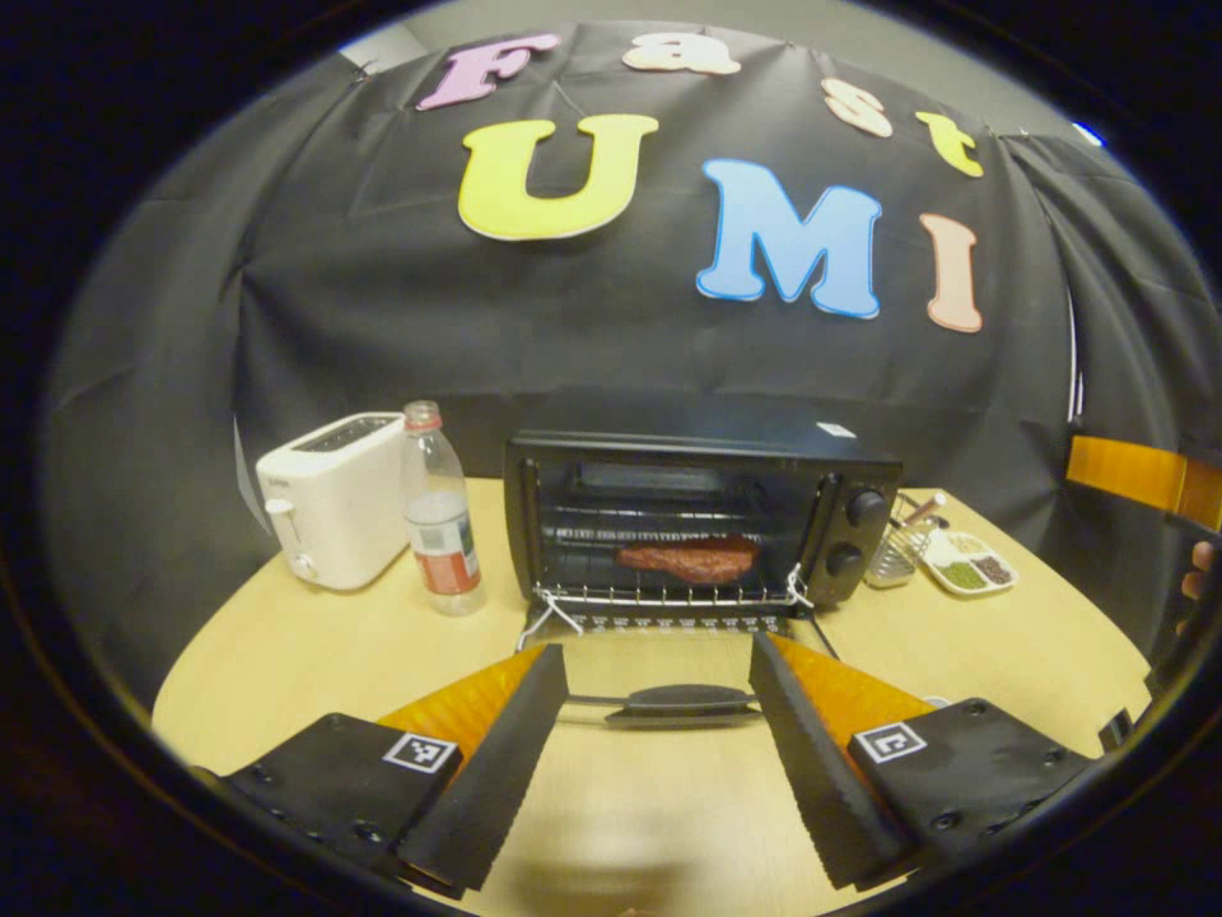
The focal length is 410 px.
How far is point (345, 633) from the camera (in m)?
0.305
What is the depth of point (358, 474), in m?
0.364
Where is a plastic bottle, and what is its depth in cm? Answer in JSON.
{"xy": [430, 466], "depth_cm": 30.7}
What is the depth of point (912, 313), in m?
0.622
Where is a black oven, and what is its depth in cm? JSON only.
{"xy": [679, 460], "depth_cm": 31.1}
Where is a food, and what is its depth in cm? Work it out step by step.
Pixel: (708, 562)
Edge pixels: (631, 568), (755, 557)
Size in pixels = √((755 − 631)² + (568 − 557)²) = 124 px
Actual size ≈ 12.7 cm
Depth = focal length × actual size / size in pixels = 410 × 12.7 / 124 = 42.0 cm
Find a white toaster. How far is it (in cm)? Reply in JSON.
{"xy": [329, 479], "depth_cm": 31.6}
